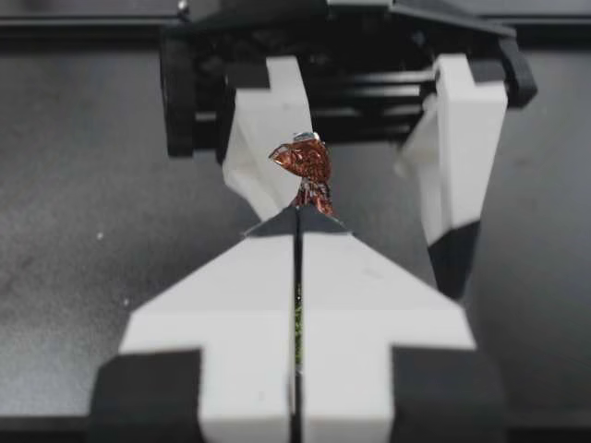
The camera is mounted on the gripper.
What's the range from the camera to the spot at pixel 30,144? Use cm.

roughly 46.6 centimetres

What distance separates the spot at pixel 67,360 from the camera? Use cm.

roughly 36.3 centimetres

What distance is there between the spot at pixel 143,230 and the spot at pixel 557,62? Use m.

roughly 0.402 metres

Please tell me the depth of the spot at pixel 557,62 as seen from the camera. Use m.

roughly 0.541 metres

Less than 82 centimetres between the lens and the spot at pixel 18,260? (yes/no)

yes

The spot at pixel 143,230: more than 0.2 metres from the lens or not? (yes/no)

yes

